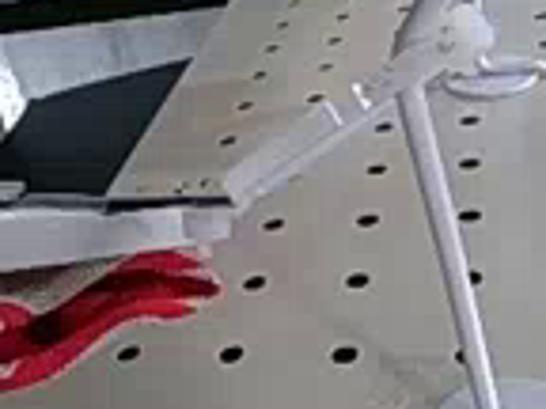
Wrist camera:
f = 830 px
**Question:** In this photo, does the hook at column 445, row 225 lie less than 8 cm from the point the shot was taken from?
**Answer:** No.

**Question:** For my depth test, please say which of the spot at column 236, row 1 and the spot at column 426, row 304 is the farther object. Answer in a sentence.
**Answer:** The spot at column 236, row 1 lies farther out.

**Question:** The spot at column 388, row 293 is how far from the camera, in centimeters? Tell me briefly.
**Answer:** 21.9 cm, roughly.

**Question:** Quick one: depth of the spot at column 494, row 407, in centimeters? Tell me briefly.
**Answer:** Estimated at 16.4 cm.

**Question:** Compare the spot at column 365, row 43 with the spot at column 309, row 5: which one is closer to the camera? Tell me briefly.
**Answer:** Closer: the spot at column 365, row 43

